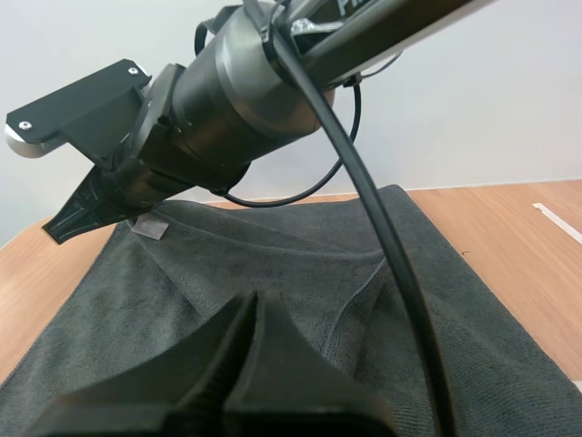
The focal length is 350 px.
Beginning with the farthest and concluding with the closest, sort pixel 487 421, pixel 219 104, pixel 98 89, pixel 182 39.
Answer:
pixel 182 39
pixel 98 89
pixel 487 421
pixel 219 104

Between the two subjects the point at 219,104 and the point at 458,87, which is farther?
the point at 458,87

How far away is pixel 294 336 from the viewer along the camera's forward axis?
8.8 centimetres

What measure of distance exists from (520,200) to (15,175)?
666 mm

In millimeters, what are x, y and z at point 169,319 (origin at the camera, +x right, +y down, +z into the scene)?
(-110, 88, 303)

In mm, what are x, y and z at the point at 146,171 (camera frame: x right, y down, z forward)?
(-103, -31, 240)

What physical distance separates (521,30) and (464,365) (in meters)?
0.370

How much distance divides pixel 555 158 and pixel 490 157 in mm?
90

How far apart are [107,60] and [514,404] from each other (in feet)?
1.610

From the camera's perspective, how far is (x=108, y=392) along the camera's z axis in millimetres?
56

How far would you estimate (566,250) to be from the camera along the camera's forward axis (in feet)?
1.167

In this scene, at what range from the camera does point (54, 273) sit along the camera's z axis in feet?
1.232

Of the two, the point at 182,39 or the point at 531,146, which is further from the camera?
the point at 531,146

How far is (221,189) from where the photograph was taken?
0.234 metres

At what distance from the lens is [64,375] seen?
0.262 meters

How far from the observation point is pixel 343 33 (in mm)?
126

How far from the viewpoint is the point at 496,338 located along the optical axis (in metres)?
0.267

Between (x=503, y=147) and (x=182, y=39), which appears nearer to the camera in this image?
(x=182, y=39)

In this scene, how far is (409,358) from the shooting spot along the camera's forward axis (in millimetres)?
255

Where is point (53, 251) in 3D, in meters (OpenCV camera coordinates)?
(-0.287, 0.041, 0.412)

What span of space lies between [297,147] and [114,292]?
0.269 metres

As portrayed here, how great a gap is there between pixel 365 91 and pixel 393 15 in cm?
32.6

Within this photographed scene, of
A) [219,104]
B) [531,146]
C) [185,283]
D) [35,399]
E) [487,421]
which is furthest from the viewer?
[531,146]
